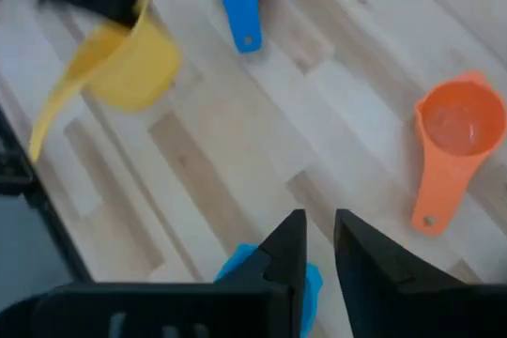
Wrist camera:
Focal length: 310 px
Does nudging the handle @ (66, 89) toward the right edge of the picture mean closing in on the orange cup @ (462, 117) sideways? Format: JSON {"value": "yes"}
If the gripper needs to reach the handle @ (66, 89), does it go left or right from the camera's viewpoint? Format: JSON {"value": "left"}
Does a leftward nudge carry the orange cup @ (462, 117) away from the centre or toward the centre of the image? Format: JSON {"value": "toward the centre"}
